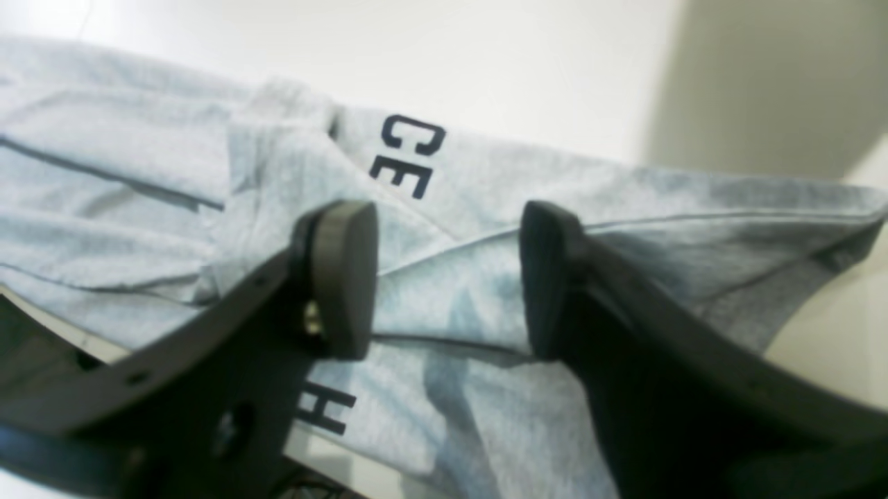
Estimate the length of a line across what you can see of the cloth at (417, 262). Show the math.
Actual size ≈ 17.7 cm
Endpoints: (380, 460), (443, 126)
Apparent size = sqrt((443 - 380)^2 + (460 - 126)^2) = 340 px
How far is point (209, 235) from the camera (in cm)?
23.7
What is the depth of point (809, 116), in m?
0.172
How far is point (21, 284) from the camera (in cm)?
27.3
